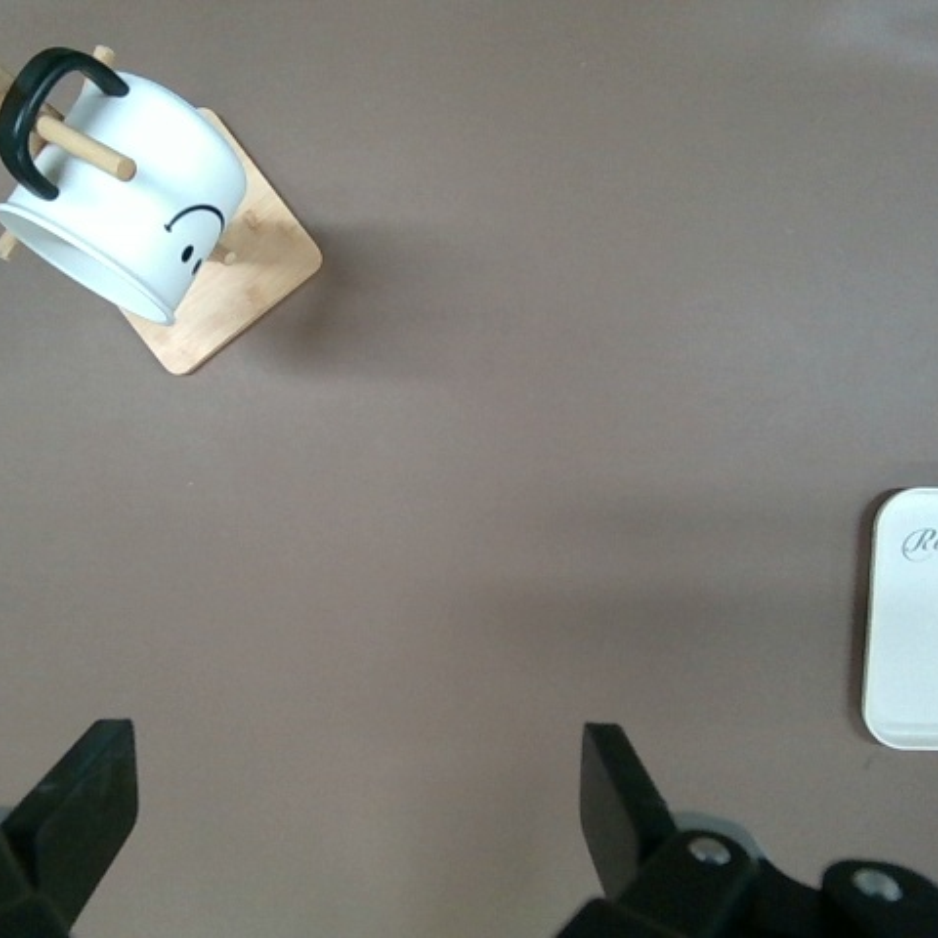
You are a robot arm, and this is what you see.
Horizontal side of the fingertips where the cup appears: left
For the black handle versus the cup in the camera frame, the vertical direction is up.
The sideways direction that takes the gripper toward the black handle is left.
